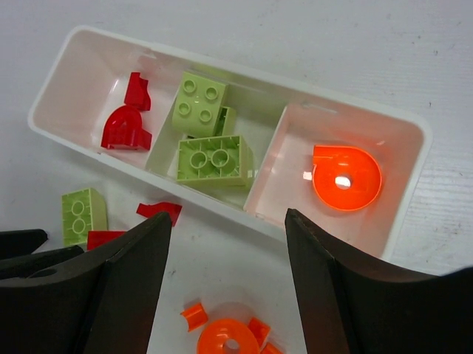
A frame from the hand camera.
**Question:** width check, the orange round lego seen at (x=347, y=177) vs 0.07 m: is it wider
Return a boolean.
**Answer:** False

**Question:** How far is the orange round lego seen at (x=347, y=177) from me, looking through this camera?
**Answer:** 0.216 m.

